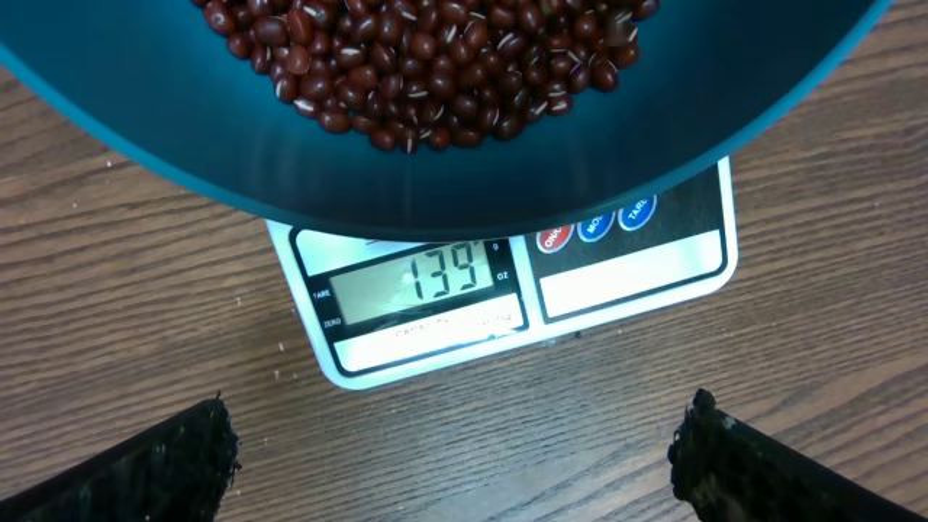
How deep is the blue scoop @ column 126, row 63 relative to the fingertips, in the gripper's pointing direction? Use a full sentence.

Counting only the direction the gripper points, the blue scoop @ column 126, row 63 is ahead of the jaw tips by 2.2 cm.

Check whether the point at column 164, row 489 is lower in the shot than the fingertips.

Yes.

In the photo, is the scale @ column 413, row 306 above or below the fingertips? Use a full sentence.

The scale @ column 413, row 306 appears above the fingertips in the photo.

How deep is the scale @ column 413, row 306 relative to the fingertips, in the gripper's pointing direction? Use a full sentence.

Counting only the direction the gripper points, the scale @ column 413, row 306 is ahead of the jaw tips by 6.7 cm.

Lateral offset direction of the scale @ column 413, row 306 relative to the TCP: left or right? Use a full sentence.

Measured against the claw, the scale @ column 413, row 306 lies left.

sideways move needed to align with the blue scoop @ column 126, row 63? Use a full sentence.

Seen from the wrist camera, the blue scoop @ column 126, row 63 is offset from the fingertips by 6.1 cm left.

